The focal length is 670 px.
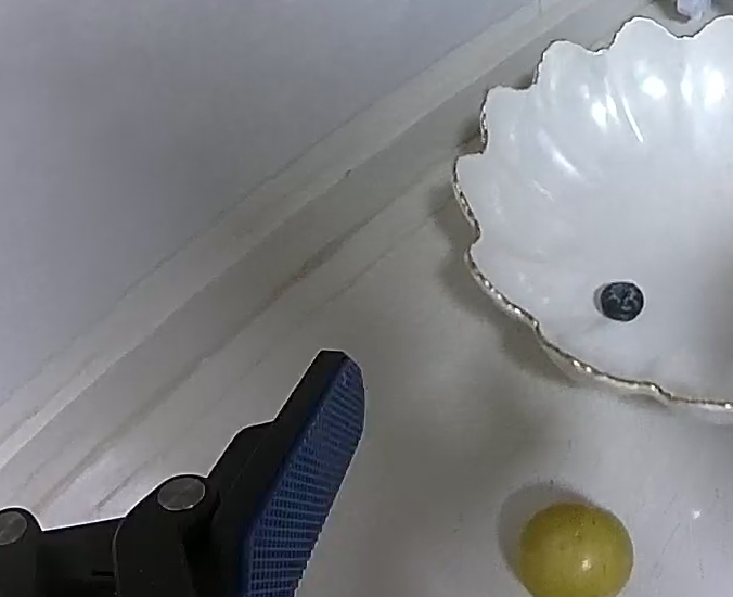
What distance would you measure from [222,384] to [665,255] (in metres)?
0.259

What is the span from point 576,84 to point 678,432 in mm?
217

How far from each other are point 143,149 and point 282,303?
129 millimetres

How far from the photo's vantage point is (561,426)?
309 millimetres

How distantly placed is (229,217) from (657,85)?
276 millimetres

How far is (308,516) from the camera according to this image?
0.090 metres

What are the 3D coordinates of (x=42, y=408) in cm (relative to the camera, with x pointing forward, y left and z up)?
(33.9, 18.4, -6.6)

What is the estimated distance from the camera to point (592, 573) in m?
0.230

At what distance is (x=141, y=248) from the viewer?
0.346 m

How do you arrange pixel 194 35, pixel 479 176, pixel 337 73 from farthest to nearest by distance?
pixel 337 73
pixel 479 176
pixel 194 35

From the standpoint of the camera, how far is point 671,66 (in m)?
0.372

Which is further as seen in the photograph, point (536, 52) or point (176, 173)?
point (536, 52)

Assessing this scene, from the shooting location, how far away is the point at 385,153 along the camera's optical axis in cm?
40.4

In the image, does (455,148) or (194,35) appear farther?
(455,148)

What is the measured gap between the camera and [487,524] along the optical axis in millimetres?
290

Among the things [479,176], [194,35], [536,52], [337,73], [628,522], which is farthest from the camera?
[536,52]

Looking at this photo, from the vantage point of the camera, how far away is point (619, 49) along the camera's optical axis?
375 mm

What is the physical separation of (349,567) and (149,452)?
0.135 metres

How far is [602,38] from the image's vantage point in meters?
0.474

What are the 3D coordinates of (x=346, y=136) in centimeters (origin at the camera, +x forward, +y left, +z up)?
(39.4, 1.4, 9.6)

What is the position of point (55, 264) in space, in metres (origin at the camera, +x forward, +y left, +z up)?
(0.316, 0.161, 0.010)

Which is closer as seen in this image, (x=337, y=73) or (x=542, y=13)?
(x=337, y=73)
